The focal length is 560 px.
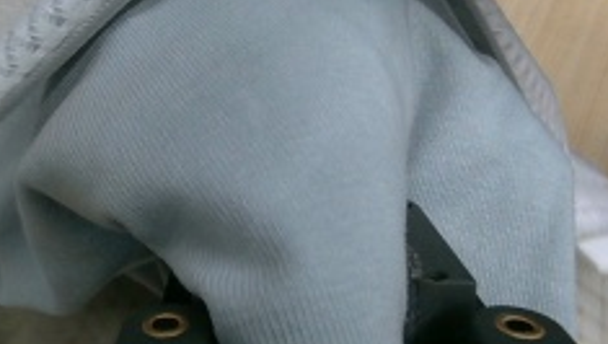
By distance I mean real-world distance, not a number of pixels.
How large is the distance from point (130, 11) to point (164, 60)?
10mm

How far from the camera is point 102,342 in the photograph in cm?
15.8

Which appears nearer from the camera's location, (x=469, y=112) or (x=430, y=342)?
(x=430, y=342)

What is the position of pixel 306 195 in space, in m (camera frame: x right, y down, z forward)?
(0.000, 0.003, 0.071)

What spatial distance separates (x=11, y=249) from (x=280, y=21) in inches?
3.38

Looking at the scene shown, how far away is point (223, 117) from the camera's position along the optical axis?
74mm

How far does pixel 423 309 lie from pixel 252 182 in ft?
0.10

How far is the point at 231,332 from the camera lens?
6.9 cm

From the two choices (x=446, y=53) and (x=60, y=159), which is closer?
(x=60, y=159)

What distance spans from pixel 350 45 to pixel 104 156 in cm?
3.8

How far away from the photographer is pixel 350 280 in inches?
2.74

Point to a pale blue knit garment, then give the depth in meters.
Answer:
(293,151), 0.073 meters

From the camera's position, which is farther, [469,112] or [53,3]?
[469,112]

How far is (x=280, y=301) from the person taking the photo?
0.222 feet

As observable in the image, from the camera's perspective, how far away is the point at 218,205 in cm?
7.1

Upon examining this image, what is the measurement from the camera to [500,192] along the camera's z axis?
0.13m

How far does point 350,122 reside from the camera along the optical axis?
77 millimetres

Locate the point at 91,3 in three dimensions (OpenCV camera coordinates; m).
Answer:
(-0.030, -0.024, 0.079)
